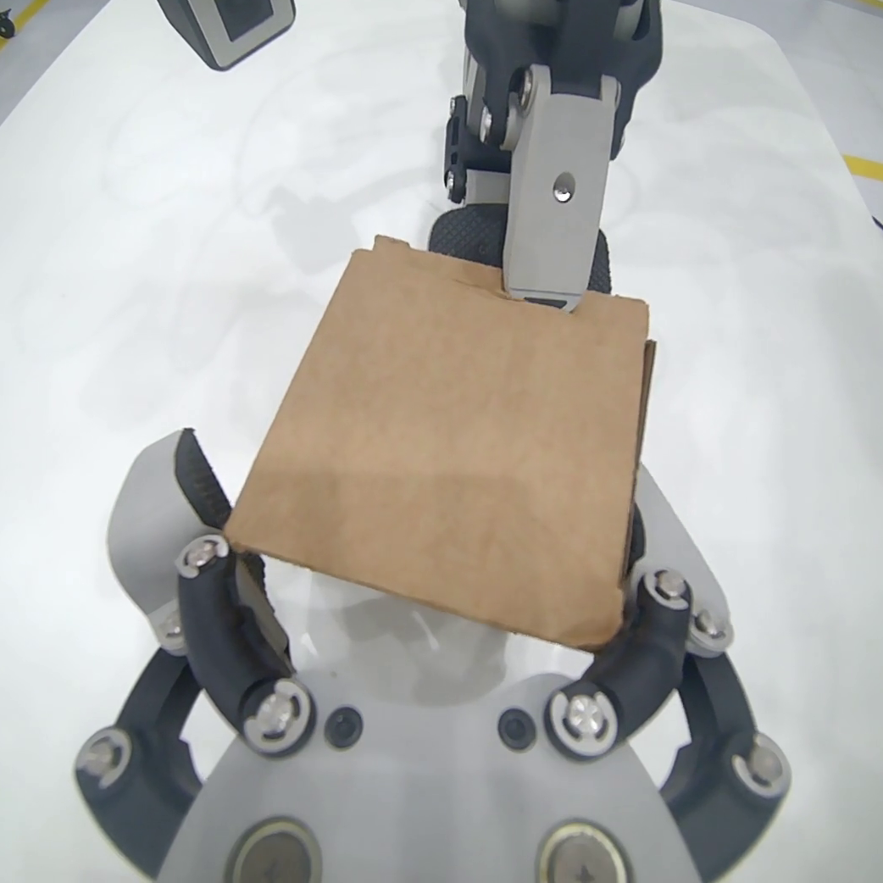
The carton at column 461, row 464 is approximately 8.2cm in width.
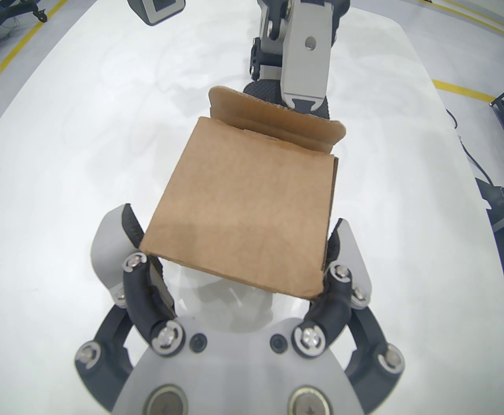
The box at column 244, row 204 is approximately 8.3cm in width.
